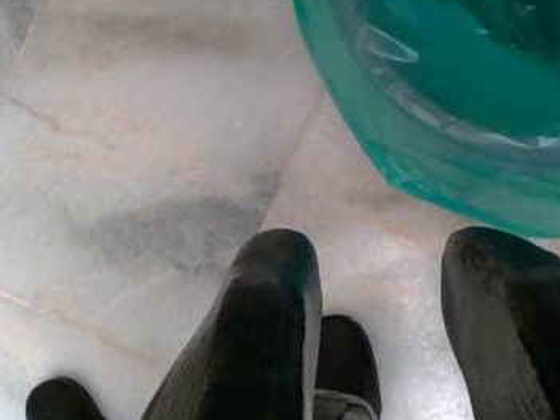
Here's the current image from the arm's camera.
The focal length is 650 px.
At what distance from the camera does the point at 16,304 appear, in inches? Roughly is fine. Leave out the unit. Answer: 27
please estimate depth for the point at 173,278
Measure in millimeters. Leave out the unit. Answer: 654
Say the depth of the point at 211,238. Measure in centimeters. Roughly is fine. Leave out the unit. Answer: 65
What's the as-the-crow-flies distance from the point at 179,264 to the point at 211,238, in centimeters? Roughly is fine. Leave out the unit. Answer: 4
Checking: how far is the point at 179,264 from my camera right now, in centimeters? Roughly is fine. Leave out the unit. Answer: 65
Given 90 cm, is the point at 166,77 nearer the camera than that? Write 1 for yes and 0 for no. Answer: 1
